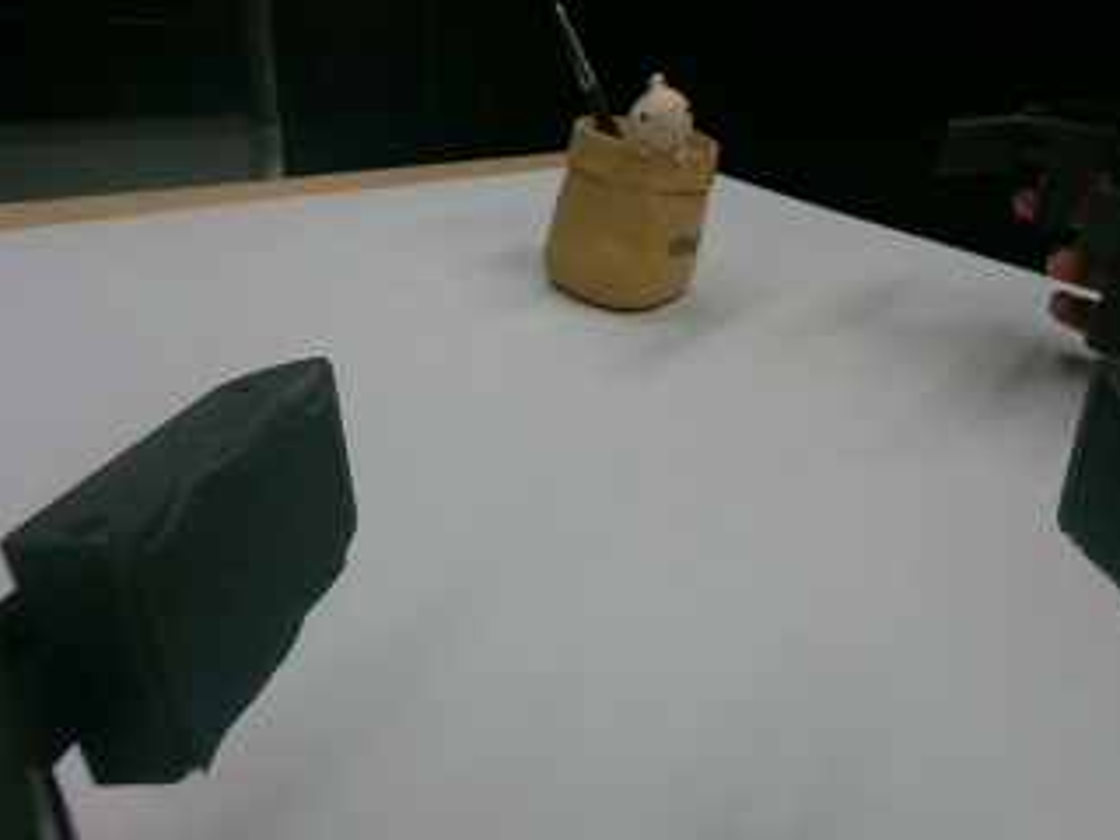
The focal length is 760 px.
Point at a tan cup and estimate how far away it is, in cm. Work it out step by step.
Position in the image: (621, 250)
Opposite edges: (608, 304), (642, 154)
Size in the image = sqrt((642 - 608)^2 + (304 - 154)^2) = 154 px
True size ≈ 7.1 cm
Depth = focal length * true size / size in the image = 760 * 7.1 / 154 = 35.0 cm
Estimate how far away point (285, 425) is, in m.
0.072
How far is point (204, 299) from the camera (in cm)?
31.3
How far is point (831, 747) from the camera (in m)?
0.175
